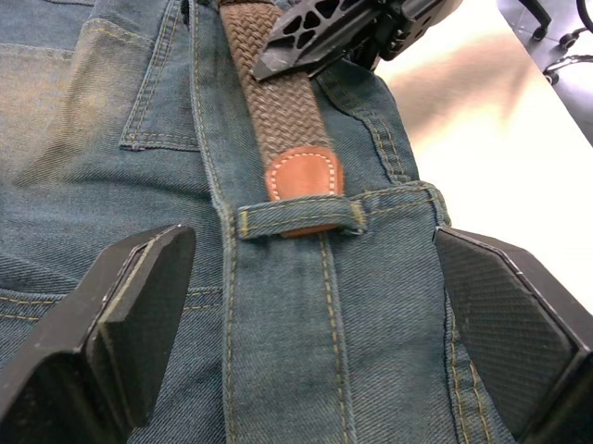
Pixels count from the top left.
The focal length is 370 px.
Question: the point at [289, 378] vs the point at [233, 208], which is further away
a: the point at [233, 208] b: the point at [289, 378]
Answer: a: the point at [233, 208]

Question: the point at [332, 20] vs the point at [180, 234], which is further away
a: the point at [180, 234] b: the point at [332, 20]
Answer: b: the point at [332, 20]

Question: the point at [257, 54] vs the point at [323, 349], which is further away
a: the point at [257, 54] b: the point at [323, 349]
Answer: a: the point at [257, 54]

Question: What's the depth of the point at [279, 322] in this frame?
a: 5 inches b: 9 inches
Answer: a: 5 inches

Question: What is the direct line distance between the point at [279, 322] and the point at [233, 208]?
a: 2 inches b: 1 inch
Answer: a: 2 inches

